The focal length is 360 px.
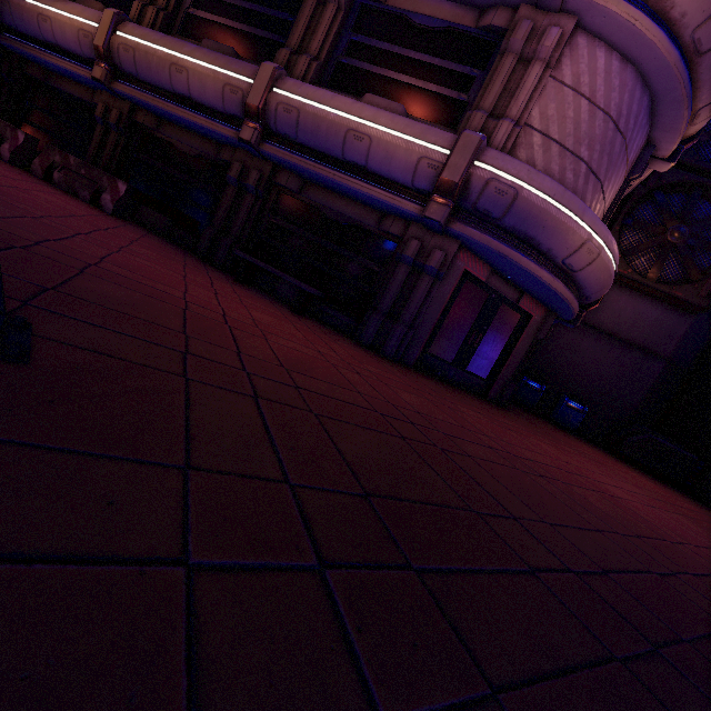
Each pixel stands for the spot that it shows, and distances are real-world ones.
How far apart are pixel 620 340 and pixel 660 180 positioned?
5.83m

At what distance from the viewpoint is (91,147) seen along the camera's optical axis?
1043cm

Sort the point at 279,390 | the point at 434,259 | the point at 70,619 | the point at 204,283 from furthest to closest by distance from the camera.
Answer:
the point at 434,259 → the point at 204,283 → the point at 279,390 → the point at 70,619

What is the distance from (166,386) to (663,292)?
16572mm

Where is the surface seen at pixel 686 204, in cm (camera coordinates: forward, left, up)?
(1275, -1185, 540)

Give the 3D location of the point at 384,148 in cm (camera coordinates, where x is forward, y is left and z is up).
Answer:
(721, -60, 420)

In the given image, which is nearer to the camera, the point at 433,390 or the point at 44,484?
the point at 44,484

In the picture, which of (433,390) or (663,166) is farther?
(663,166)

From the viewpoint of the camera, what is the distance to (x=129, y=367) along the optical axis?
75.1 inches

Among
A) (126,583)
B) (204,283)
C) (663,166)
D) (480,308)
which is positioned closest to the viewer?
(126,583)

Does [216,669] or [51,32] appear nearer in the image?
[216,669]

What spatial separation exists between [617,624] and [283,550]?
180 centimetres

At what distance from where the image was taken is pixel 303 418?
7.84 feet

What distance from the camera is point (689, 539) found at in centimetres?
479

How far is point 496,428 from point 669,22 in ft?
27.5

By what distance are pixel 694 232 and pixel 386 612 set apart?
57.8ft

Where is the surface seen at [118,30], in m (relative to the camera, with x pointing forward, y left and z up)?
(9.06, 6.05, 8.28)

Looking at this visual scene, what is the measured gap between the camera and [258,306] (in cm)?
619

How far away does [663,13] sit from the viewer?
6.64 metres

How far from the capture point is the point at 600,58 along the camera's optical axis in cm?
721

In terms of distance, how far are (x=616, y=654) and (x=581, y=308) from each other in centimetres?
1006

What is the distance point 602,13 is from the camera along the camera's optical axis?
667 centimetres

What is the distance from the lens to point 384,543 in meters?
1.51
